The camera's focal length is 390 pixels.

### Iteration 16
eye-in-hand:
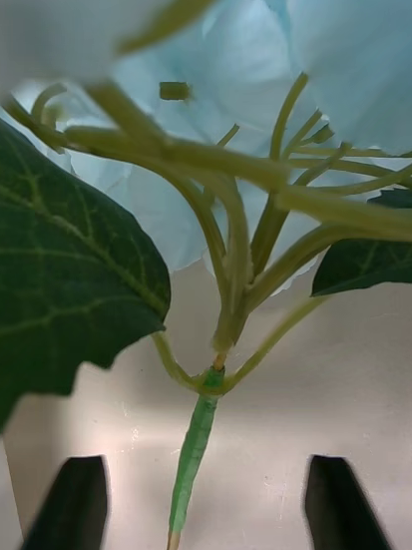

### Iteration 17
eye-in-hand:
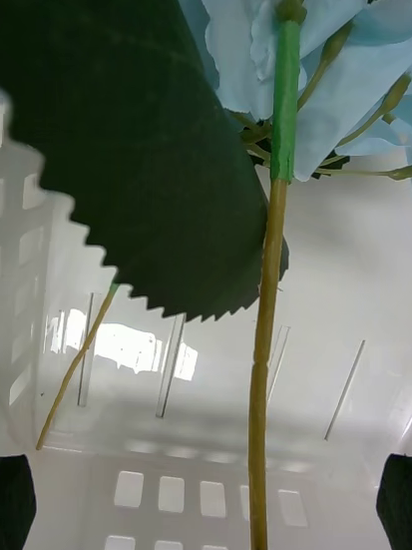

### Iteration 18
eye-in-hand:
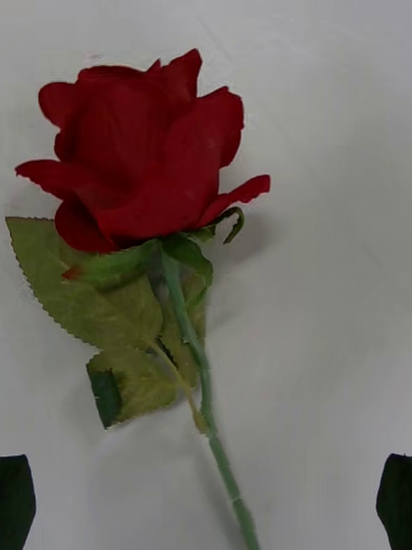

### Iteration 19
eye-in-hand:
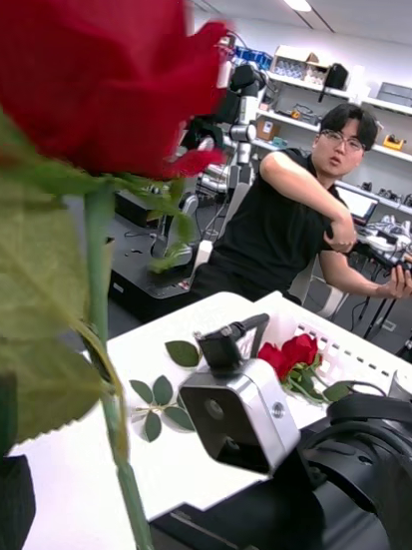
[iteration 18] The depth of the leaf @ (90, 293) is 6 inches.
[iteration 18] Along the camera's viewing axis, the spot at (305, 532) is 7 inches out.
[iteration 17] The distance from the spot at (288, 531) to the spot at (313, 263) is 6 inches.
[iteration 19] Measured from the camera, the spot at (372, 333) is 114 inches away.
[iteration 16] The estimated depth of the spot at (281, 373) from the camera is 5 inches.
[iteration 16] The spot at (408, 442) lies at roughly 5 inches from the camera.
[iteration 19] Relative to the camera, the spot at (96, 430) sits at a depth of 20 inches.
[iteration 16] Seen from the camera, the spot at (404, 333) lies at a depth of 5 inches.
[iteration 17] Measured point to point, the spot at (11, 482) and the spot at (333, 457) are 9 inches apart.
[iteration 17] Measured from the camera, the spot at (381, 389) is 10 inches away.
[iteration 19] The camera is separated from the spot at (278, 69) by 204 inches.
